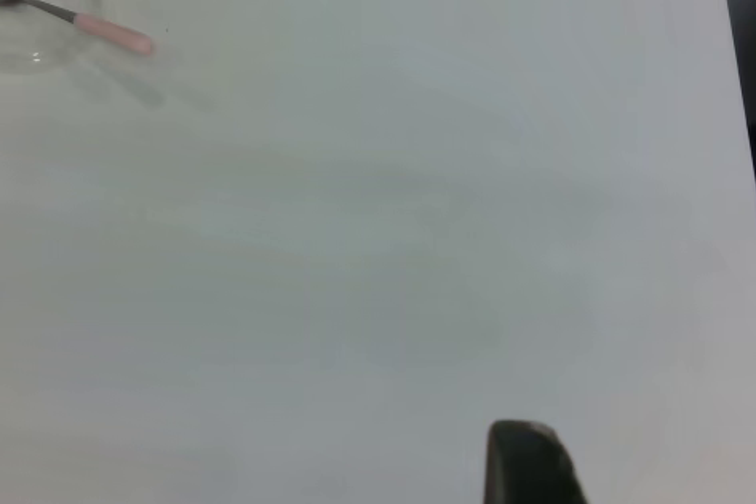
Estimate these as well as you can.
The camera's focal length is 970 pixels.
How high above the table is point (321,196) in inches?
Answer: Relative to the table, the height of point (321,196) is 0.0 inches.
